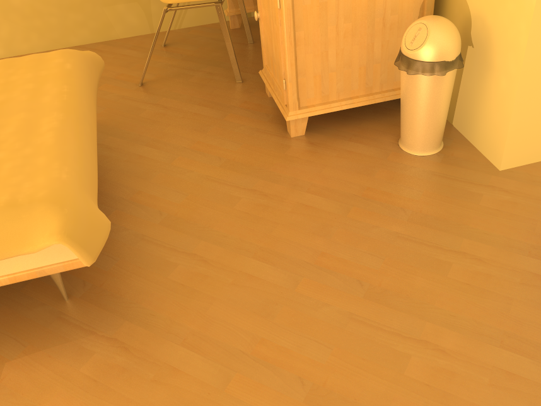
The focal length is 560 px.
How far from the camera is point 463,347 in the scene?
1.53 metres

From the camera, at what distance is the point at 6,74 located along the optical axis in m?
2.13

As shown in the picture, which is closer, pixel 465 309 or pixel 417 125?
pixel 465 309

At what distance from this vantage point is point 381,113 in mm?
2520

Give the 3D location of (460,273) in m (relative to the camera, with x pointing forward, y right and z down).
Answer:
(1.73, 0.59, 0.22)

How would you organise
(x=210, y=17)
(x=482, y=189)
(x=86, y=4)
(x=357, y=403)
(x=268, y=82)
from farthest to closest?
1. (x=210, y=17)
2. (x=86, y=4)
3. (x=268, y=82)
4. (x=482, y=189)
5. (x=357, y=403)

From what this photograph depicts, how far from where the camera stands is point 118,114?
2703mm

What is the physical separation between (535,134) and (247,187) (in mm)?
1101

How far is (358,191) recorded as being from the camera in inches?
82.5

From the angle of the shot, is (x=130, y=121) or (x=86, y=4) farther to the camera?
(x=86, y=4)

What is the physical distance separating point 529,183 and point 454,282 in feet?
2.00

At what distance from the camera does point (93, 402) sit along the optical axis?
149 cm

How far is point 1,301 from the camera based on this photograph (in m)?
1.80

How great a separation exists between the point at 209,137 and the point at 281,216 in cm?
65

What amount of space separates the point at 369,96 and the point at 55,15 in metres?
2.01

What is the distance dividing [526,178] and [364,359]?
103cm

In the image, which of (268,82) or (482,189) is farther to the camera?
(268,82)

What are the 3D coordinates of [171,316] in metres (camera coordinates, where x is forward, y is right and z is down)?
(1.70, -0.30, 0.34)

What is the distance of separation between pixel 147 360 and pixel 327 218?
0.79m

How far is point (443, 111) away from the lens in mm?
2127

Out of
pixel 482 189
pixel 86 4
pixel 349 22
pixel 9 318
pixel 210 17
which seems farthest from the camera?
pixel 210 17

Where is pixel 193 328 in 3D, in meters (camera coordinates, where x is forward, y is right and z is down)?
(1.65, -0.22, 0.37)

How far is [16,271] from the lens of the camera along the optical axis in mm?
1599
